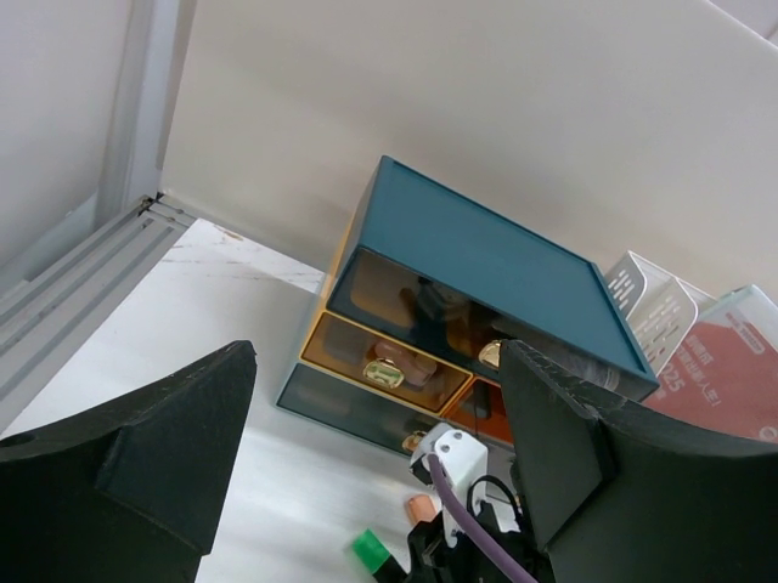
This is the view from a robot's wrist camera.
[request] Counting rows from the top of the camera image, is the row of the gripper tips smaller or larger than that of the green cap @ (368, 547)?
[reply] The row number is smaller for the gripper tips.
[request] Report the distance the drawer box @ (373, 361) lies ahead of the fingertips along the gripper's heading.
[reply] The drawer box @ (373, 361): 16.4 cm.
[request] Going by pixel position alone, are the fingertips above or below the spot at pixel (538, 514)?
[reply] The fingertips appear above the spot at pixel (538, 514) in the photo.
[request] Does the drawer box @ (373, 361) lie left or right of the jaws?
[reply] Left for the drawer box @ (373, 361).
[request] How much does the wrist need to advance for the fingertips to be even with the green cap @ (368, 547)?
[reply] 1.5 cm more.
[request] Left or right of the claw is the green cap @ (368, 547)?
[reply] The green cap @ (368, 547)? left.
